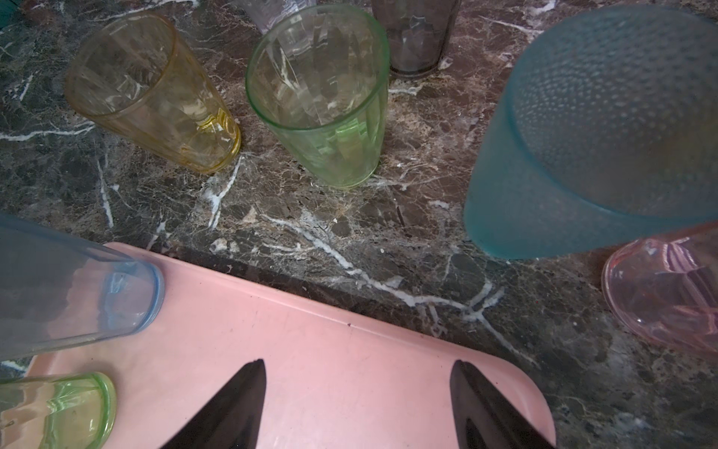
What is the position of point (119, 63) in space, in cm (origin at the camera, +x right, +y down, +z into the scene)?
(-18.2, -12.2, 19.4)

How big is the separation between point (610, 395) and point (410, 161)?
19.6cm

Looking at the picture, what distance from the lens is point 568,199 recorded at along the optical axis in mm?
81

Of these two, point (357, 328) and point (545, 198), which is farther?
point (357, 328)

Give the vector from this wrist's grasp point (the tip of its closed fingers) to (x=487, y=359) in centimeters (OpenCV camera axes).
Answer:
(8.3, 2.4, 6.3)

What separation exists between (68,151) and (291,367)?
1.146ft

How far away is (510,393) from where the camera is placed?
0.159 m

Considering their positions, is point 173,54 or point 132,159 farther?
point 132,159

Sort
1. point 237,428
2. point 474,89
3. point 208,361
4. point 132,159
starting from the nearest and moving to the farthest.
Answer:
point 237,428
point 208,361
point 474,89
point 132,159

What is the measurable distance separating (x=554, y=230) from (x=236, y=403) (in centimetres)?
12.5

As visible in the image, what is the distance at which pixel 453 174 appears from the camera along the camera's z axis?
20.7cm

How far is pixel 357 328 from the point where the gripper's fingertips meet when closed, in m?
0.092

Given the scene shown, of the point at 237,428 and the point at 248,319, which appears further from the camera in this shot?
the point at 248,319

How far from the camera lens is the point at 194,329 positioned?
0.206 meters

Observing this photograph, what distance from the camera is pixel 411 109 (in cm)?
22.9

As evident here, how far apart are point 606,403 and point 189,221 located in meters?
0.338

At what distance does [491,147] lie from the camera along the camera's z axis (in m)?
0.107

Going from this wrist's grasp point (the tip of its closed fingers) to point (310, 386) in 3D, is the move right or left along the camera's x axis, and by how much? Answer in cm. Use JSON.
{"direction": "left", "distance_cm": 3.1}

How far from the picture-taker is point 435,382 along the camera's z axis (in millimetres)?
168

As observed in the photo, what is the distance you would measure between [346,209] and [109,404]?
23.3cm

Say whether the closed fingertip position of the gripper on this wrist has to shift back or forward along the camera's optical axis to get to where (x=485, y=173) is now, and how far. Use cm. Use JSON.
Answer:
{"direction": "forward", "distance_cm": 2.5}

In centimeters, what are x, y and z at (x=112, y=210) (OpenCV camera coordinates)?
(-24.8, -2.1, 25.6)

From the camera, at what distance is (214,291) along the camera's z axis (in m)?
0.211

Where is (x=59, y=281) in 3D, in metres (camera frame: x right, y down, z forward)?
(-0.172, 0.026, 0.146)

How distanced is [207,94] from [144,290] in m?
0.155

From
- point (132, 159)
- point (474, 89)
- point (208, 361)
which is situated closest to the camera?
point (208, 361)

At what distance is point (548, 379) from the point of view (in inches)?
6.36
